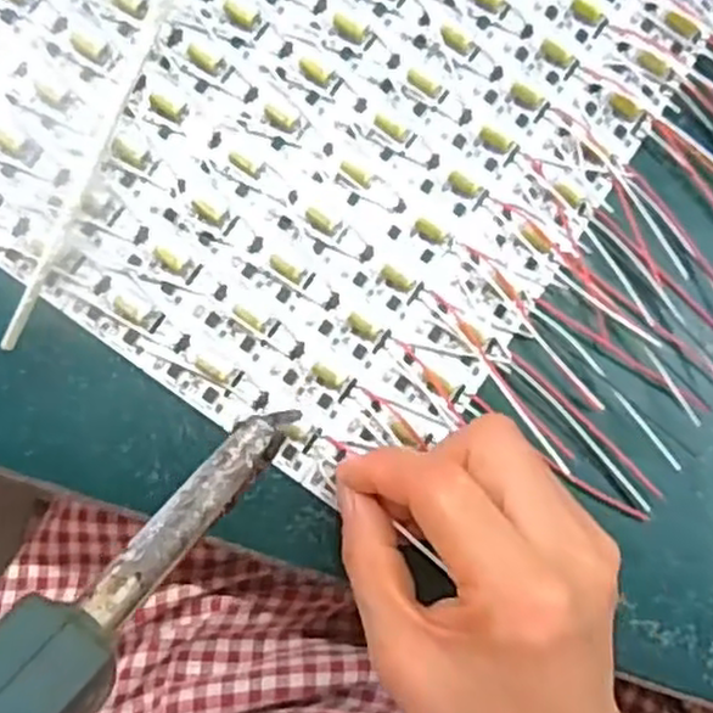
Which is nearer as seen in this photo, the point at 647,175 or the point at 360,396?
the point at 360,396

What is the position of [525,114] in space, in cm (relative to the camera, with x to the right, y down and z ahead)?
(6.4, -9.5, 33.2)

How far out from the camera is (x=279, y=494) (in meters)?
0.305

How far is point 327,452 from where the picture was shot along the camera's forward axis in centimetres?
30.7

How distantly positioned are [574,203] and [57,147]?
19.4 centimetres

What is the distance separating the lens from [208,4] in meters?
0.307

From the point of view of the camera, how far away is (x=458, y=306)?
321mm

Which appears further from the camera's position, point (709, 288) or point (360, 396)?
point (709, 288)

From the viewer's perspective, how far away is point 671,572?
33.2 cm

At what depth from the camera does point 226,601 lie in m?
0.357

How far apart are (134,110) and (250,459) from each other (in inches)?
5.40

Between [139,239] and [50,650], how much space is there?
0.509 ft

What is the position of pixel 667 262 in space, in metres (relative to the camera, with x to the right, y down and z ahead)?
(0.121, -0.038, 0.342)

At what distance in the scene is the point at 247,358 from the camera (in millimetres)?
304

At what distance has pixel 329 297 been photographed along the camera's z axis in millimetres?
311

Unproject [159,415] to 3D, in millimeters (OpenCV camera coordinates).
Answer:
(-71, 21, 298)

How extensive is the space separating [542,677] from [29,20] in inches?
10.80

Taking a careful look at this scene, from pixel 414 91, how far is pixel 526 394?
122mm

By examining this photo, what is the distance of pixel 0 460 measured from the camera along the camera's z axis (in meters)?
0.289

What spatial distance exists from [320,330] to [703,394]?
15.2 centimetres
